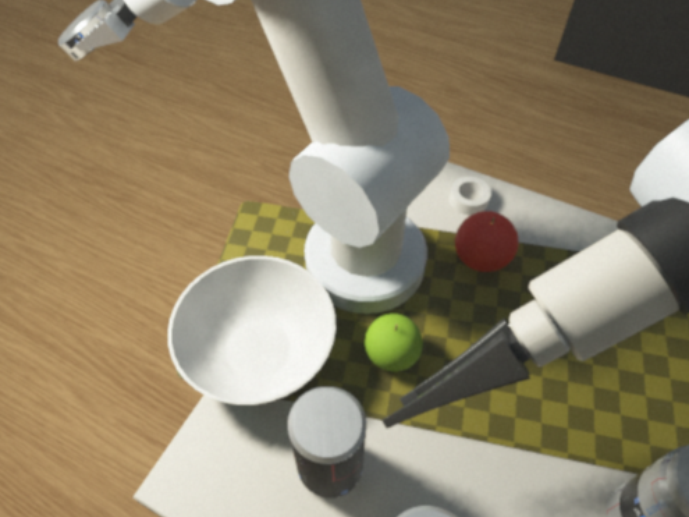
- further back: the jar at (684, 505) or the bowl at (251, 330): the bowl
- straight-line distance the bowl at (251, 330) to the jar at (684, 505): 0.43 meters
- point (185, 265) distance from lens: 1.78 meters
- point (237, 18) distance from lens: 2.51 meters
